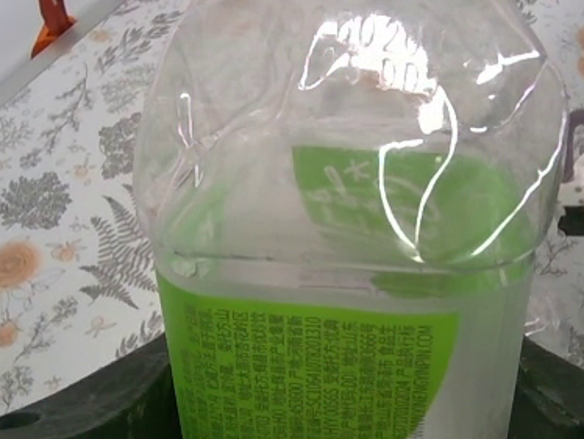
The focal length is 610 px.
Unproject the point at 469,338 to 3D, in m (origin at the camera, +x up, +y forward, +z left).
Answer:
(-0.014, 0.070, -0.021)

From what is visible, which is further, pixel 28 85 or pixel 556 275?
pixel 28 85

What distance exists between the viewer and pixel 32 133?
0.57 metres

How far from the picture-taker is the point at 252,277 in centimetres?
7.1

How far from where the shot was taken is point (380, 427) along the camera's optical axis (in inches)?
2.91

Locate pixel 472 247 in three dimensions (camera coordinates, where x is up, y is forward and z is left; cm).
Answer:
(-0.3, 6.7, -2.0)

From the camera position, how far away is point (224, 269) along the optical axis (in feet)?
0.24

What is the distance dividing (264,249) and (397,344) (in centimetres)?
1.9

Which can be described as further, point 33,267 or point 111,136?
point 111,136

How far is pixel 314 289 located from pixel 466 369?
0.02m

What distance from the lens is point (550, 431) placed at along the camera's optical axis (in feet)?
0.23

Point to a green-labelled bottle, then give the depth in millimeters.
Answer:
(341, 242), 69 millimeters

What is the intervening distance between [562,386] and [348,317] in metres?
0.04

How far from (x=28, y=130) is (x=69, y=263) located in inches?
5.86

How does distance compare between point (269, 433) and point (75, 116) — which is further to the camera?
point (75, 116)

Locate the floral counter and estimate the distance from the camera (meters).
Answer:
[3, 242], 0.507 meters

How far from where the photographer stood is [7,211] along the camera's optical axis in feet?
1.72

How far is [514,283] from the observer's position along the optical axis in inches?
2.87

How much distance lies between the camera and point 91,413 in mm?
80
